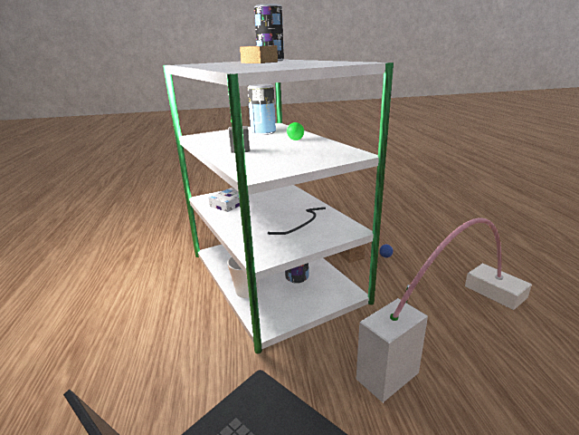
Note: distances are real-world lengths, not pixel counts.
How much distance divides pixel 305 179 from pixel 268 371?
38.4cm

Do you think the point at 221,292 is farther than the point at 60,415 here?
Yes

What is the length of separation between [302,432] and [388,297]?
423 mm

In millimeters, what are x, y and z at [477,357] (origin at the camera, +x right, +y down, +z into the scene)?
(379, 282, 736)

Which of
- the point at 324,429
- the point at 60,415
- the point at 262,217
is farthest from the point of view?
the point at 262,217

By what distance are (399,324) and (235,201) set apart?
1.724 feet

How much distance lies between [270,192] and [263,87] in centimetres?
29.8

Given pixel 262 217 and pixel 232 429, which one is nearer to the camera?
pixel 232 429

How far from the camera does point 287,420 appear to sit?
24.15 inches

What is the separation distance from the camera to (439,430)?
60.3 cm

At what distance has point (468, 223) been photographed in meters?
0.605

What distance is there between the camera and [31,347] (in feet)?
2.637

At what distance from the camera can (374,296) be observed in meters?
0.886

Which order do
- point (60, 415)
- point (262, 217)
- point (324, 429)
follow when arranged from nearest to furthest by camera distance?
point (324, 429), point (60, 415), point (262, 217)

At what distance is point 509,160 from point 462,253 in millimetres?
1087

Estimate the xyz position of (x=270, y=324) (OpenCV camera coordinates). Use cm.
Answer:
(-4.2, 24.0, 81.7)

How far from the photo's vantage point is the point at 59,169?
2.021m

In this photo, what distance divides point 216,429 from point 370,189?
1189 millimetres

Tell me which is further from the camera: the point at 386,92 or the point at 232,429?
the point at 386,92

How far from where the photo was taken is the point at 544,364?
71.5 cm

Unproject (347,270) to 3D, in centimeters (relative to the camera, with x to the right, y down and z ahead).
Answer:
(16.5, 15.0, 103.3)

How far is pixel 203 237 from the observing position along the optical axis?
4.068 ft

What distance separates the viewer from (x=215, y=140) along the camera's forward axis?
927mm
